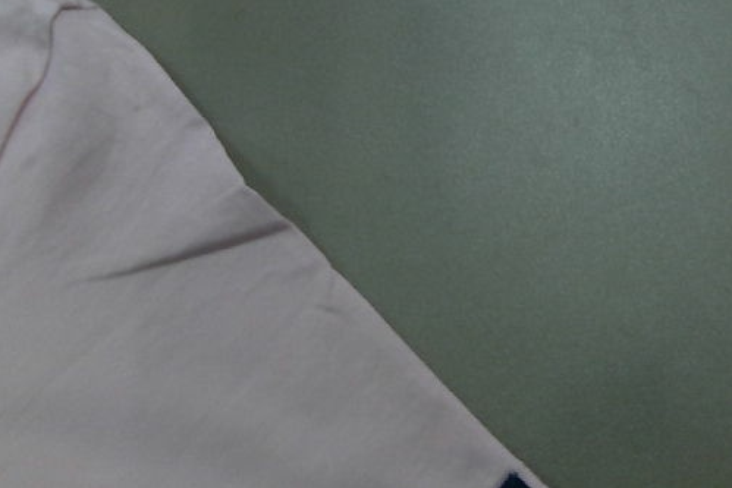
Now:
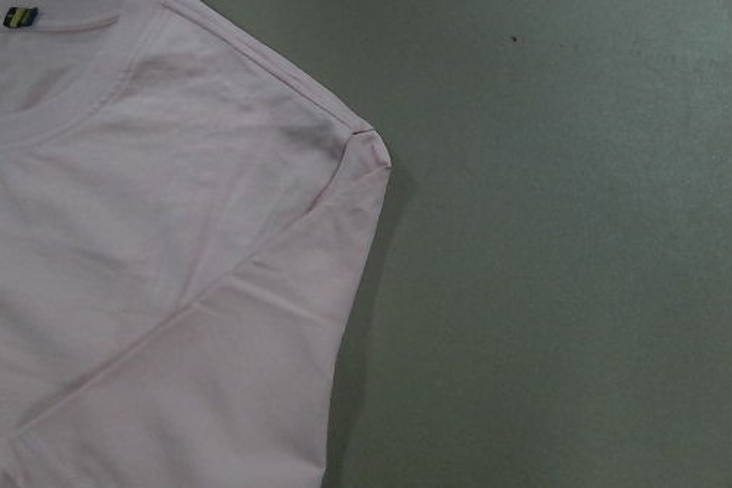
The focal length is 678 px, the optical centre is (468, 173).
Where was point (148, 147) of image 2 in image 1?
out of view
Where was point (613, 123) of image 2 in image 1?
out of view
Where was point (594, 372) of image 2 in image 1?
[441, 260]
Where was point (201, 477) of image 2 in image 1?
out of view
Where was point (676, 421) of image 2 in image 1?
[563, 302]
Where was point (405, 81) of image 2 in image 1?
out of view
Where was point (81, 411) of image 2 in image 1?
out of view
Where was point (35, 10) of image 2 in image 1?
out of view
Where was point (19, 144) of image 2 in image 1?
out of view
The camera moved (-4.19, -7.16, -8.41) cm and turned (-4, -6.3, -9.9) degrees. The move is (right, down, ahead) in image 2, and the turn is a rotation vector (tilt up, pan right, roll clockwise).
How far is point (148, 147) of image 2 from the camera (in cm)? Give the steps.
Match in image 1: out of view, so can't triangulate
Estimated depth ≈ 32.7 cm
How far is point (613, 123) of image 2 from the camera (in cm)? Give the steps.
Match in image 1: out of view, so can't triangulate
Estimated depth ≈ 31.4 cm
